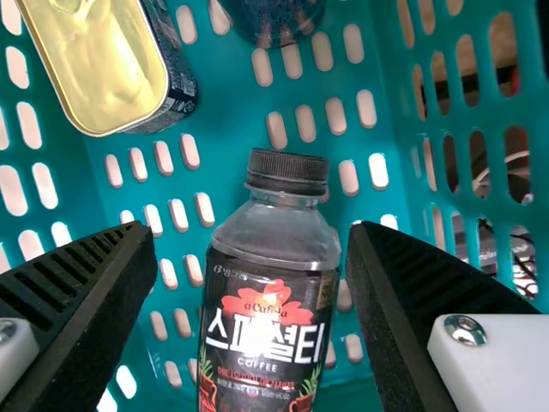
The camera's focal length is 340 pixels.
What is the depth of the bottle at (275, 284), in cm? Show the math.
Actual span ≈ 6.0 cm
Edge pixels: (205, 278), (337, 290)
Span in the image = sqrt((337 - 205)^2 + (290 - 278)^2) = 133 px
Depth = focal length * actual span / span in the image = 340 * 6.0 / 133 = 15.3 cm
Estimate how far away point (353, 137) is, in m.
0.197
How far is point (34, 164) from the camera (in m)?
0.181
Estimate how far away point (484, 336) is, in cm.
6.3
